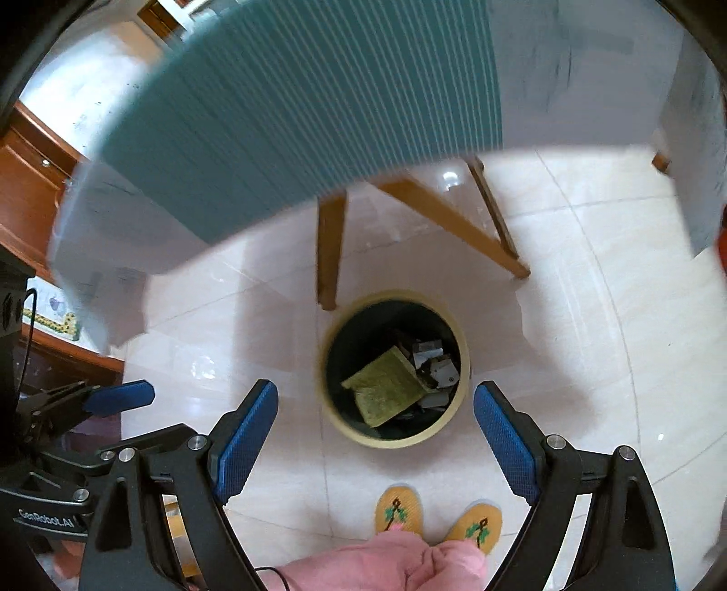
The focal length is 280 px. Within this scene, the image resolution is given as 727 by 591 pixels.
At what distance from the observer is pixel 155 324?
940 mm

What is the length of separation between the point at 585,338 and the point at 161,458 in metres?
0.743

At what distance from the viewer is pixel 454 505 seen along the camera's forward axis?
509mm

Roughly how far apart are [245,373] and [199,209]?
697mm

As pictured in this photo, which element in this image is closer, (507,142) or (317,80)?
(317,80)

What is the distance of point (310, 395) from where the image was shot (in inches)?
27.15

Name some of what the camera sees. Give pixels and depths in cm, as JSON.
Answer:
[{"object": "cloth-draped wooden-legged table", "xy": [319, 113], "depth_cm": 12.0}]

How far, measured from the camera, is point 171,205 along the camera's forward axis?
160 millimetres

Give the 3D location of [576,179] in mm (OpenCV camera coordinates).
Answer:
(621, -398, 622)

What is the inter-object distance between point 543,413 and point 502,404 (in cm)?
57.4

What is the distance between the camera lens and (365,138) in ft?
0.464

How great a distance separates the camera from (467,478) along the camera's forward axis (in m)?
0.522

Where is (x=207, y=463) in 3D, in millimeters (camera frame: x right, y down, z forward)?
(-51, 47, 65)

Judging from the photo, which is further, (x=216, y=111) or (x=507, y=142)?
(x=507, y=142)

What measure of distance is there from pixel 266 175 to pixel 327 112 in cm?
6.1

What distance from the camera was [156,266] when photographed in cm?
23.9

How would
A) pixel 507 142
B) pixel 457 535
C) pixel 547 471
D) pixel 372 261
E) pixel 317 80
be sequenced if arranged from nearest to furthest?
pixel 547 471 < pixel 317 80 < pixel 507 142 < pixel 457 535 < pixel 372 261

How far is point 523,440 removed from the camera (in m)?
0.074
